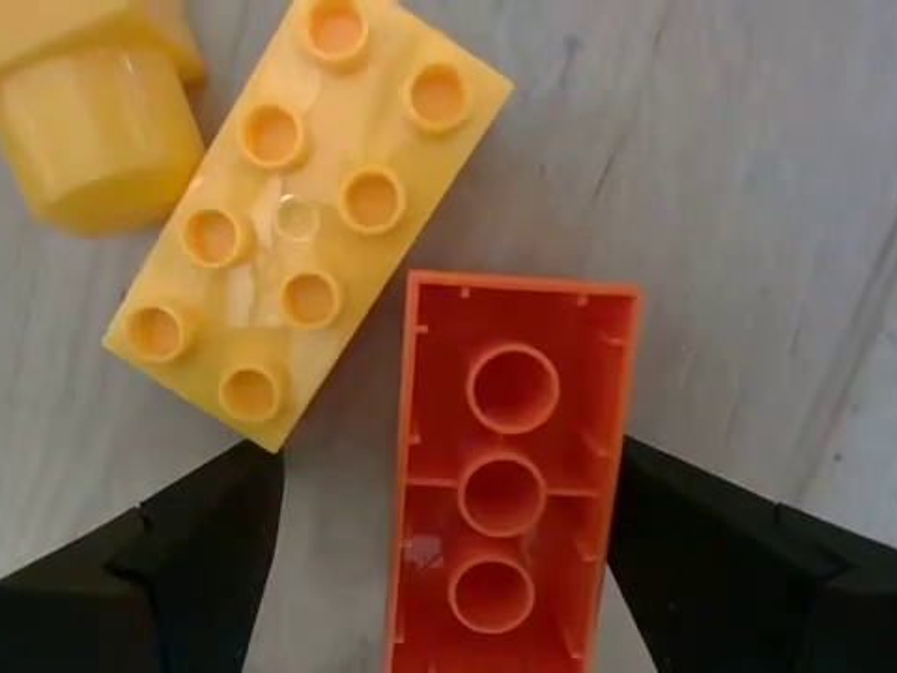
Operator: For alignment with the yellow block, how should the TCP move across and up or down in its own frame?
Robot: left 4.6 centimetres, then up 5.9 centimetres
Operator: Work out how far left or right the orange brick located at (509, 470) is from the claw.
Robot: right 1.0 centimetres
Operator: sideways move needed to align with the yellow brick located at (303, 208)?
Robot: left 1.9 centimetres
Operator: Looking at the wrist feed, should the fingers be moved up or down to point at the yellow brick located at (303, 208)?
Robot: up
